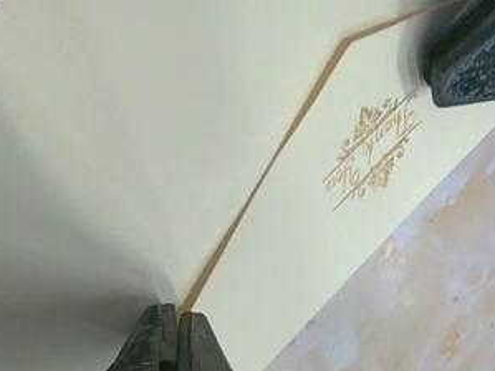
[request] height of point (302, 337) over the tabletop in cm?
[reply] Approximately 0.0 centimetres.
